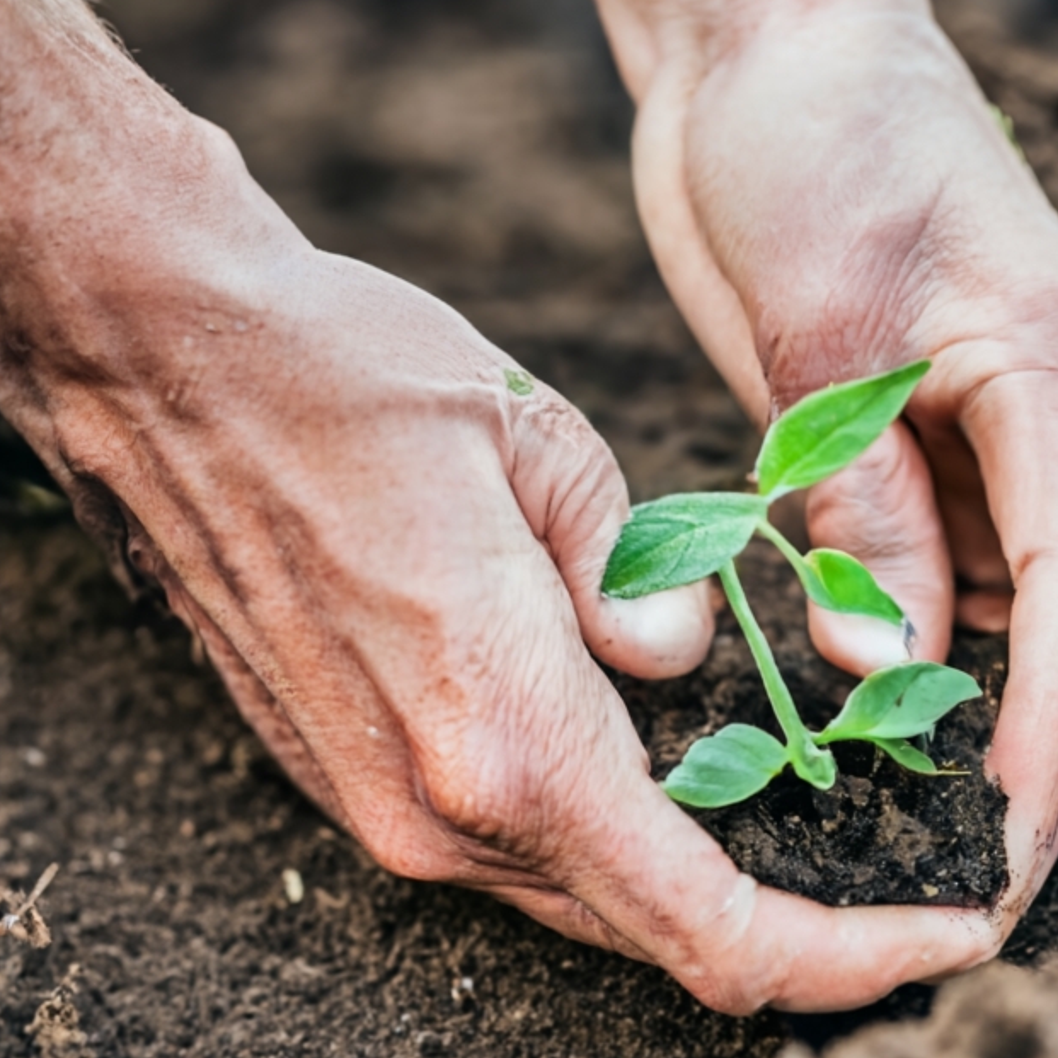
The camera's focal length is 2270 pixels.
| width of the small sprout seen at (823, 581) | 68 millimeters |
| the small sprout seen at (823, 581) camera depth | 428 millimeters |
